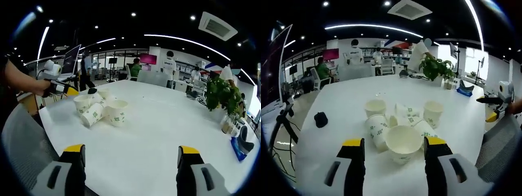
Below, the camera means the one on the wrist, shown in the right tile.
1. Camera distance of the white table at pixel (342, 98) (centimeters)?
49.9 centimeters
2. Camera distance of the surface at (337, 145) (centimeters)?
19.5 centimeters
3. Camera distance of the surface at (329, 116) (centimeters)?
31.7 centimeters
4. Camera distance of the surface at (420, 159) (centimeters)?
17.9 centimeters
